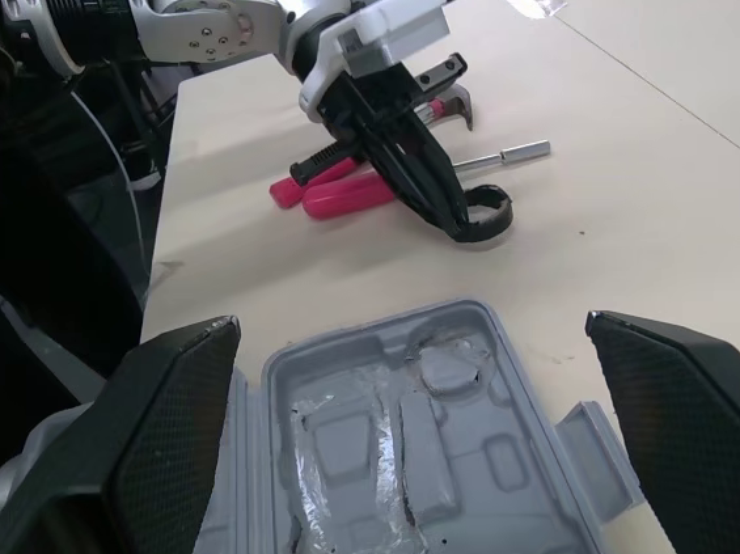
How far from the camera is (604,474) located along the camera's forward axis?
0.19 metres

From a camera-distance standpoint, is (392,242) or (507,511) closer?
(507,511)

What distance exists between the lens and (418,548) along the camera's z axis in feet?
0.64

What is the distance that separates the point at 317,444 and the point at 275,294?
0.11 metres

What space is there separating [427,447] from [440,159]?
0.510 feet

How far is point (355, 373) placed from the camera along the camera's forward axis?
0.26 meters

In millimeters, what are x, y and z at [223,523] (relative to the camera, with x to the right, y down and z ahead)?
(-62, 105, 217)

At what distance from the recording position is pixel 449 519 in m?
0.20

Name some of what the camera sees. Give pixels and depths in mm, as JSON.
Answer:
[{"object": "thin metal rod", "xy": [506, 157], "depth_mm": 353}]

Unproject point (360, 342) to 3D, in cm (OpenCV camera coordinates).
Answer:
(-0.5, 3.3, 26.3)

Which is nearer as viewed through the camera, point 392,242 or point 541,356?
point 541,356

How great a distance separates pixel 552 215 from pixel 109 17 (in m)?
0.27

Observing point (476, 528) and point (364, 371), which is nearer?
point (476, 528)

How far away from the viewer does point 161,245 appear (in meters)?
0.39

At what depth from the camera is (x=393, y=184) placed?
1.008ft

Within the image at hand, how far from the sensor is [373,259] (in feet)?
1.05

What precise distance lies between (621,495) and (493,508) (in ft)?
0.15

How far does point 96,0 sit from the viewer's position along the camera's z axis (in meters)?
0.27
